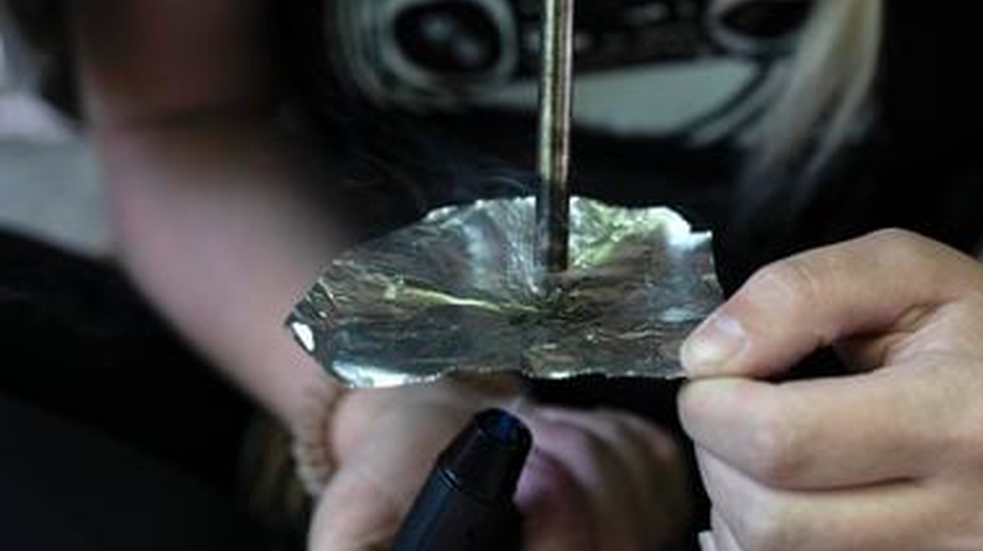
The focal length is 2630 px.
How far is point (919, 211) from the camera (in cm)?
83.4
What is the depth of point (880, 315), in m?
0.583
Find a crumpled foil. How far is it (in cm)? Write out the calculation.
Position in the image: (508, 297)
Opposite edges: (289, 318), (716, 281)
Size in the image = sqrt((716 - 289)**2 + (318 - 281)**2) = 429 px
Actual size ~ 9.5 cm
Depth = focal length * actual size / size in the image = 2630 * 9.5 / 429 = 58.2 cm
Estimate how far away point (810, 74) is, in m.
0.788
